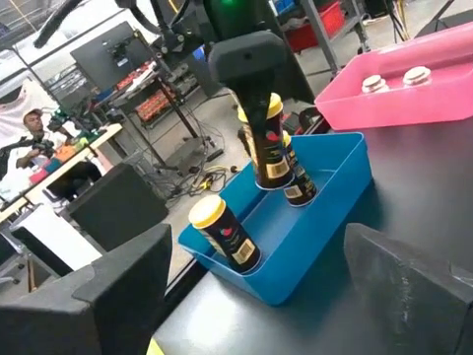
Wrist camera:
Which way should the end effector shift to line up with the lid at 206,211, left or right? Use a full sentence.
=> Horizontally, the lid at 206,211 is offset from the gripper to the left.
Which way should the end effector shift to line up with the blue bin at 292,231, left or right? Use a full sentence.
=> Horizontally, the blue bin at 292,231 is offset from the gripper to the right.
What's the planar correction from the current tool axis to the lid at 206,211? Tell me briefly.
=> It's 1.6 inches left and 4.7 inches down.
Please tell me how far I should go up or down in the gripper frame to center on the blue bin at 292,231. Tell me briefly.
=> Shift 4.6 inches down.
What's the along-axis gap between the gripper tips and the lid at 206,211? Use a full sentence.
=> The forward offset of the lid at 206,211 from the gripper's fingertips along the approach axis is 10.6 inches.
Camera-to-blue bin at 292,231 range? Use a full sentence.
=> The estimated depth of the blue bin at 292,231 from the camera is 13.9 inches.
